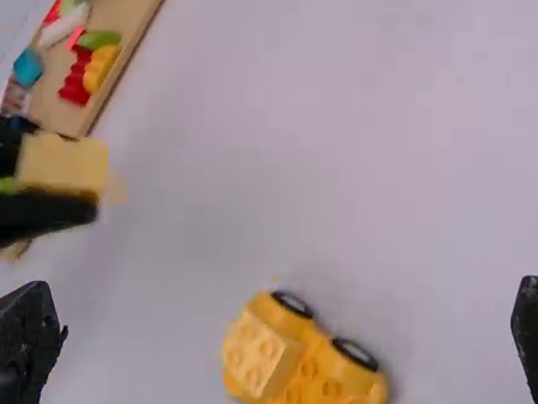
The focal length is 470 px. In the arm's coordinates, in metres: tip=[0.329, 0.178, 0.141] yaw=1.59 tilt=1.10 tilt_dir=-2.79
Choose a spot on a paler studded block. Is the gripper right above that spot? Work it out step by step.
Paler studded block: pixel (260, 359)
Going straight down, the gripper lands at: (488, 365)
Gap right in the image ≈ -0.105 m
Gap up in the image ≈ 0.007 m
Image right, in the arm's axes = (cos(yaw), sin(yaw)) = (cos(1.59), sin(1.59)) = (-0.019, 1.000)
Image up, in the arm's axes = (-sin(yaw), cos(yaw)) = (-1.000, -0.019)
Move = gap right × image right + gap up × image up = -0.105 × (-0.019, 1.000) + 0.007 × (-1.000, -0.019) = (-0.005, -0.105) m
Goal = tip + move = (0.329, 0.178) + (-0.005, -0.105) = (0.324, 0.073) m
Length of the move = √((-0.005)² + (-0.105)²) = 0.105 m
Lined up (within 0.02 m)? 0.105 ≥ 0.02, so no
